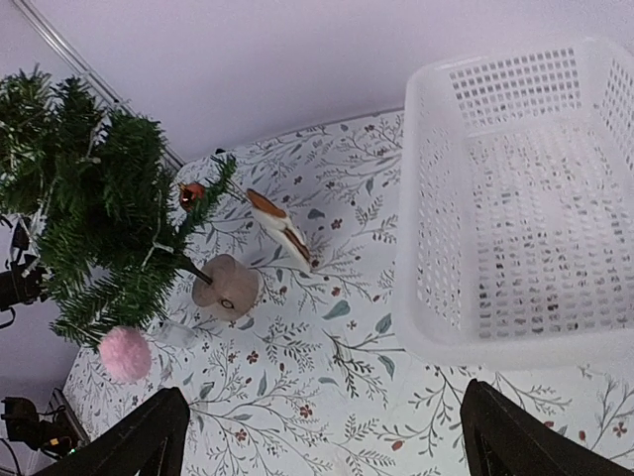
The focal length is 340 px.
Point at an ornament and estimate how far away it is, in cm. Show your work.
Pixel: (271, 217)
Edges: (247, 190), (309, 258)
Span in pixels = √((309 − 247)² + (258 − 190)²) = 92 px
Real span ≈ 10.5 cm
Depth = focal length × real span ÷ span in pixels = 340 × 10.5 ÷ 92 = 38.8 cm
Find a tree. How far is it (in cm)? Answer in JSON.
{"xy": [82, 166], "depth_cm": 21.7}
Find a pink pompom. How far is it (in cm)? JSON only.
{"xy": [124, 349], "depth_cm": 26.2}
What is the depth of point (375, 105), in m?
0.568
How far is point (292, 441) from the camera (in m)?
0.295
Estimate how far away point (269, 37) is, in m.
0.508
